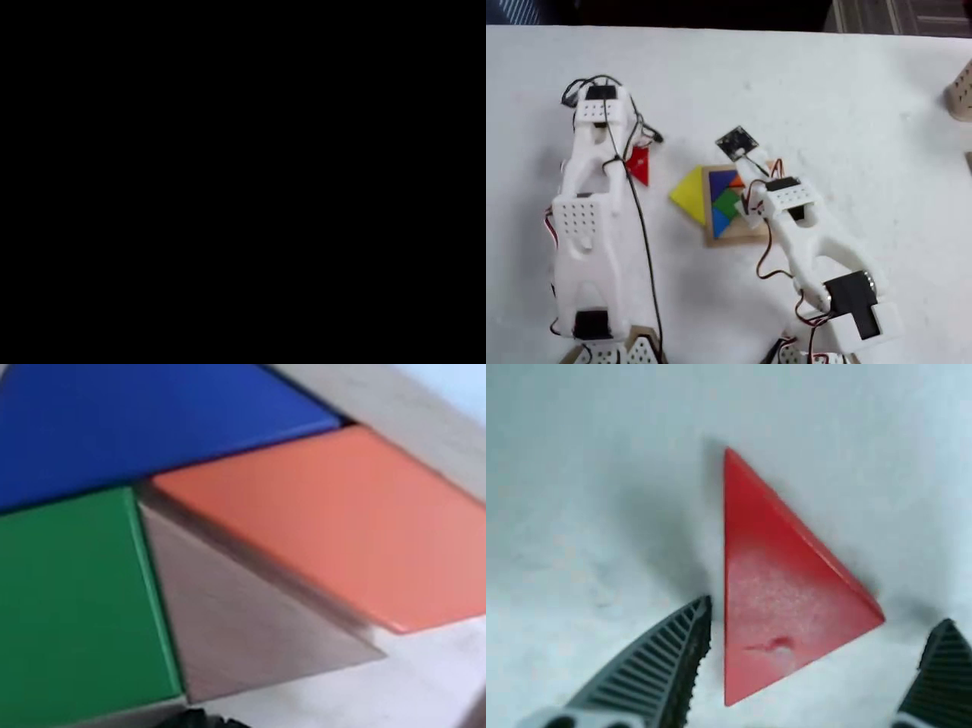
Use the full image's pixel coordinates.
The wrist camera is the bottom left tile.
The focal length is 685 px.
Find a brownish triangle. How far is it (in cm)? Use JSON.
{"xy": [245, 620], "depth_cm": 11.3}
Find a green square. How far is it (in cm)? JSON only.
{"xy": [42, 612], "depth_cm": 11.1}
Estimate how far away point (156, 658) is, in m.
0.113
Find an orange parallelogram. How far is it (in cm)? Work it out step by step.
Location: (375, 521)
Edge pixels: (331, 598), (416, 462)
Size in pixels = √((416 - 331)² + (598 - 462)²) = 160 px
Physical size ≈ 2.6 cm
Depth = focal length · physical size / size in pixels = 685 · 2.6 / 160 = 11.1 cm
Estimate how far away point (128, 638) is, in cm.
11.2
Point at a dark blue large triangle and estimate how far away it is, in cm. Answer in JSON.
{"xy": [118, 399], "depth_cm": 10.7}
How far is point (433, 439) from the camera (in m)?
0.111
